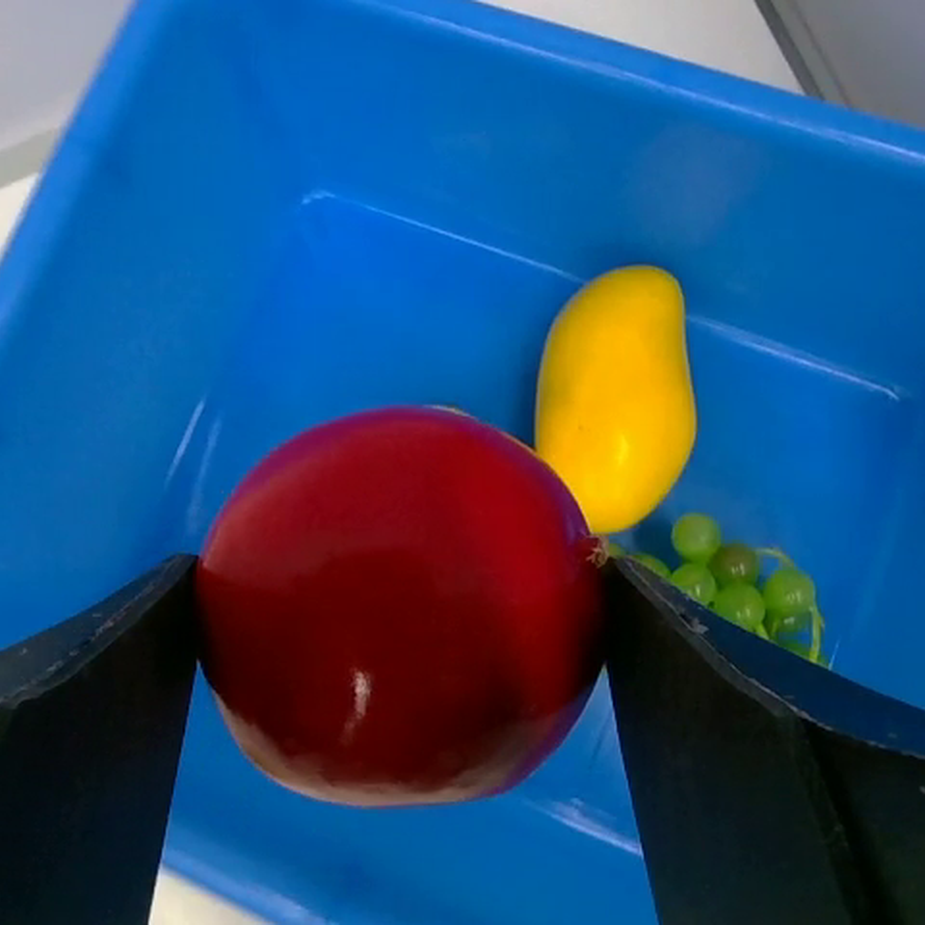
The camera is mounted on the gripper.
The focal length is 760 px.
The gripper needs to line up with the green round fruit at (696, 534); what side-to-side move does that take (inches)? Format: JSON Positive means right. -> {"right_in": 4.4}
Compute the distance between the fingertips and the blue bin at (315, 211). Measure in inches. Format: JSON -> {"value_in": 11.5}
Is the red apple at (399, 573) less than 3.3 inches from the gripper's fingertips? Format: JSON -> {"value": true}
